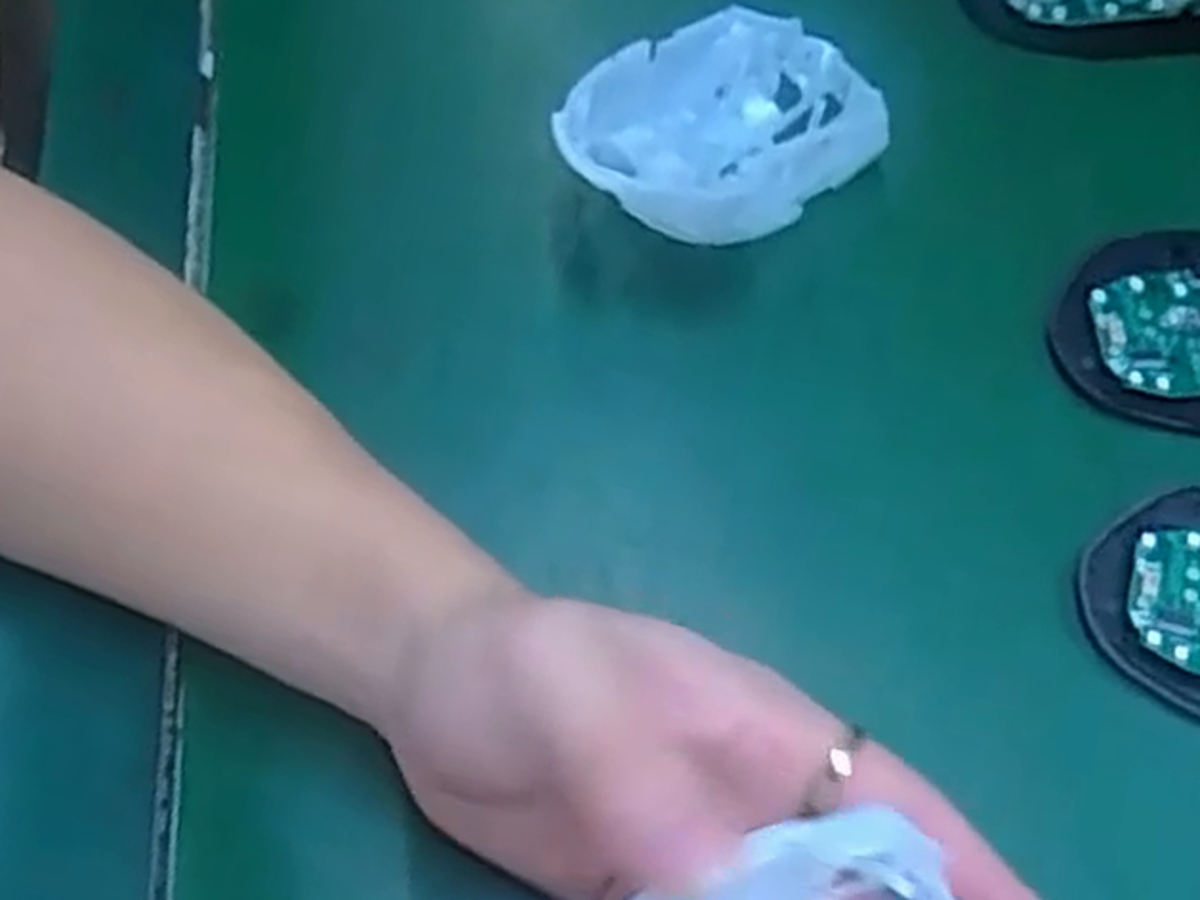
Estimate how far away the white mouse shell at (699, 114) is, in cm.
42.6
